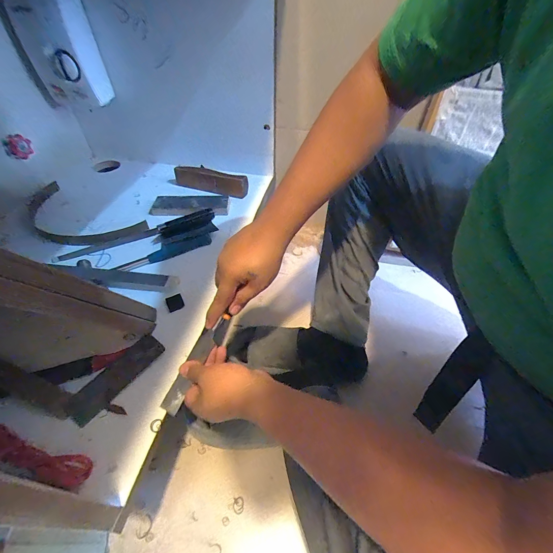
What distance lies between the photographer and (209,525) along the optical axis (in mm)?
426

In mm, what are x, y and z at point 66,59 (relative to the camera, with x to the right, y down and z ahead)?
(-461, -477, 627)

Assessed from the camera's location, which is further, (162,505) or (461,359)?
(162,505)

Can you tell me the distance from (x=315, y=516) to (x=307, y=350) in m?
0.242

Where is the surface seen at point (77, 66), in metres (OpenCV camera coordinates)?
(-0.453, -0.477, 0.648)

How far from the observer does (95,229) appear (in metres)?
0.648

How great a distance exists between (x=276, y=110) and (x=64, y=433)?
28.93 inches

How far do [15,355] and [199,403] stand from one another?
0.290m

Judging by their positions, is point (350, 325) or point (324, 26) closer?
point (350, 325)

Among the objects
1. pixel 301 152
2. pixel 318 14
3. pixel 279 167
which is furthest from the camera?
pixel 279 167

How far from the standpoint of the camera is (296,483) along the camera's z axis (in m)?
0.365

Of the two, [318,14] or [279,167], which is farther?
[279,167]

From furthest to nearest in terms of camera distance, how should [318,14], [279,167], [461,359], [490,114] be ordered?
[279,167] → [318,14] → [490,114] → [461,359]

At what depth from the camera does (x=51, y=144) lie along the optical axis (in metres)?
0.792

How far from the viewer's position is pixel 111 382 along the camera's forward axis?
0.399m

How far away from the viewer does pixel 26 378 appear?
15.67 inches

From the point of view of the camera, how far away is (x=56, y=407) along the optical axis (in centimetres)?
38.2

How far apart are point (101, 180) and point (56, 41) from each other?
338 millimetres

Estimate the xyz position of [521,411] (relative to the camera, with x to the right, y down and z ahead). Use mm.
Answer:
(221, 121, 257)

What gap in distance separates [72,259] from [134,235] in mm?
125

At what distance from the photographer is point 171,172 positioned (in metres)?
0.817

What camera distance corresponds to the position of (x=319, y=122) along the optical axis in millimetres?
364

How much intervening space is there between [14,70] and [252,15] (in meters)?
0.513
